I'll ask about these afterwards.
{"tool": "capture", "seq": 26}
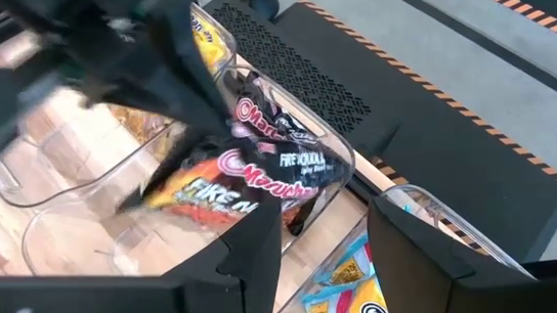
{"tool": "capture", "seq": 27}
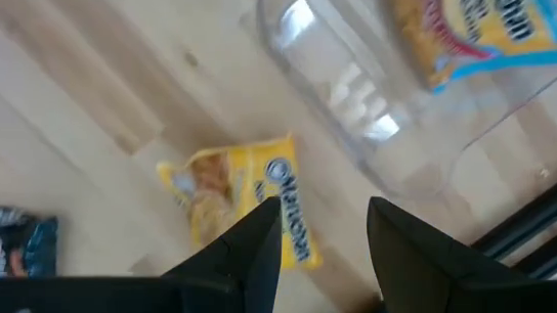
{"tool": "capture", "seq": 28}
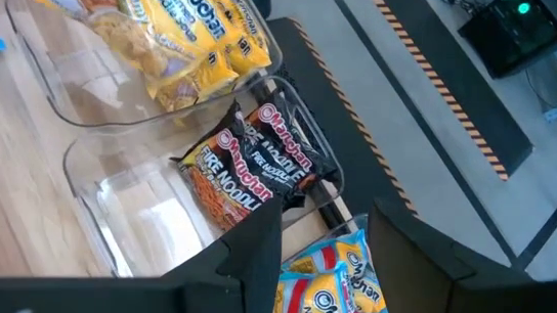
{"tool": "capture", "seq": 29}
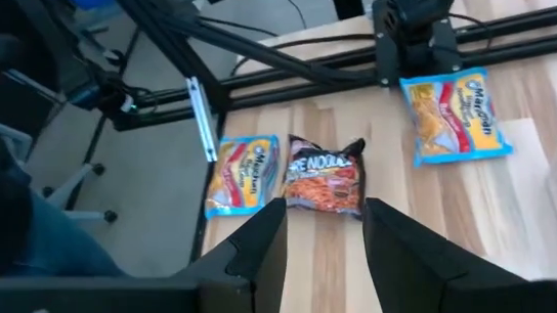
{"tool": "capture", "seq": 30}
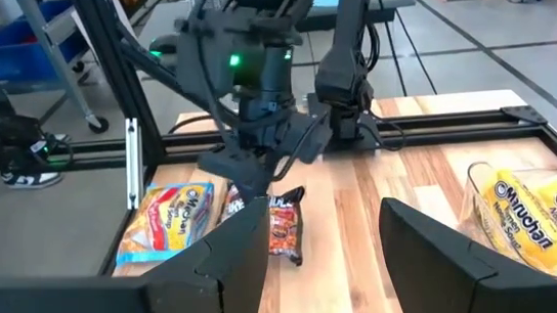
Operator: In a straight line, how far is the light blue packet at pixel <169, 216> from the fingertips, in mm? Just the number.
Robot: 416
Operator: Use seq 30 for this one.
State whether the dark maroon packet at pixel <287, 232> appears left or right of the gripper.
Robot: left
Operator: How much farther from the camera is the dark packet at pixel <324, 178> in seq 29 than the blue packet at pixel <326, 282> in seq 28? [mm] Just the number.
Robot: 106
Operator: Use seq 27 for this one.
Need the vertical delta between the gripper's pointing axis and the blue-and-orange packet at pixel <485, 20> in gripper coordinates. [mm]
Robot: up: 64
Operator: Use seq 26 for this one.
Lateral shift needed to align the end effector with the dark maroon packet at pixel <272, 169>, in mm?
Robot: left: 33
